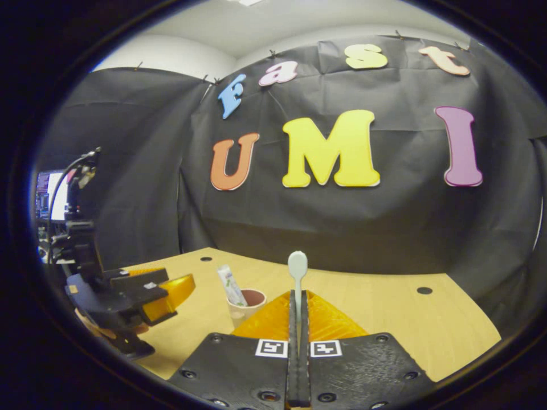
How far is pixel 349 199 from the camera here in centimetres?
57.5

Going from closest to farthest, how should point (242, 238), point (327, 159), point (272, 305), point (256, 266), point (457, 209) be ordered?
point (272, 305) < point (457, 209) < point (327, 159) < point (256, 266) < point (242, 238)

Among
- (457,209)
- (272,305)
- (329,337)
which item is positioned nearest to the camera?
(329,337)

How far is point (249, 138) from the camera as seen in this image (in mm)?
862

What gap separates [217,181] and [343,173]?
65.1 centimetres

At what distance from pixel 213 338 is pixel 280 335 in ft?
0.118

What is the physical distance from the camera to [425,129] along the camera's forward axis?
391 mm

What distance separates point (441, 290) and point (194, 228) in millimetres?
1232

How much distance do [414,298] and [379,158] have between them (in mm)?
508

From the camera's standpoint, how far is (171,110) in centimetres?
100.5

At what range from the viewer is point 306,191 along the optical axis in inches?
26.40

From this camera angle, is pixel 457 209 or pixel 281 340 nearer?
pixel 281 340

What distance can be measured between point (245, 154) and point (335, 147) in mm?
449

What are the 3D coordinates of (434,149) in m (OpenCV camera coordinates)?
(0.485, -0.206, 0.379)

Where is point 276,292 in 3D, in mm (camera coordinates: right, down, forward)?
(1, 300, 502)

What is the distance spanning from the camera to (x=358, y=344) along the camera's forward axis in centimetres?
5.4

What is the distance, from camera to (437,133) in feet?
1.194

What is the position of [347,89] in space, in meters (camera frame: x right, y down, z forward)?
(0.282, -0.557, 0.576)

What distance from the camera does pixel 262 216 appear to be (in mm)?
773

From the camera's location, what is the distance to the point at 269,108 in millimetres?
809

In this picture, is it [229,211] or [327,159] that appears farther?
[229,211]

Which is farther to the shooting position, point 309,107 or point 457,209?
point 309,107

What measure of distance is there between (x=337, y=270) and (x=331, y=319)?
2.001 feet
